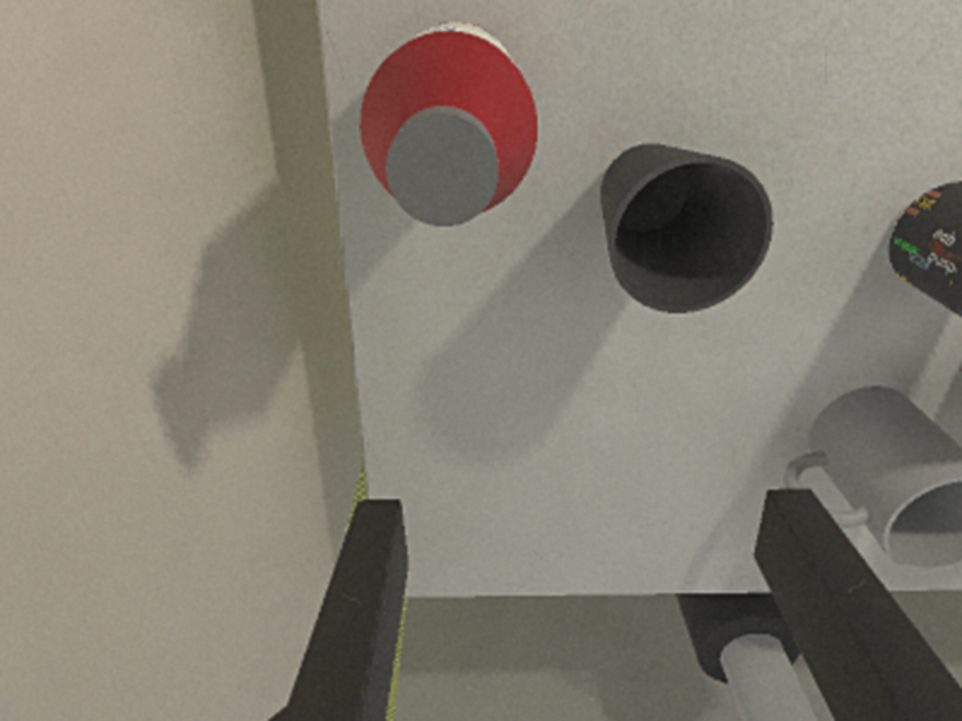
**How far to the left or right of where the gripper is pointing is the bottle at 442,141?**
0.031 m left

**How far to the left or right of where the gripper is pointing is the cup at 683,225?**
0.093 m right

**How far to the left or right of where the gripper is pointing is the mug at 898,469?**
0.226 m right

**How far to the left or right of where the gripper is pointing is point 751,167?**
0.133 m right

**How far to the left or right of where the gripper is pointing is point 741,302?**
0.143 m right

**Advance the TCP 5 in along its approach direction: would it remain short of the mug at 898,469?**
yes

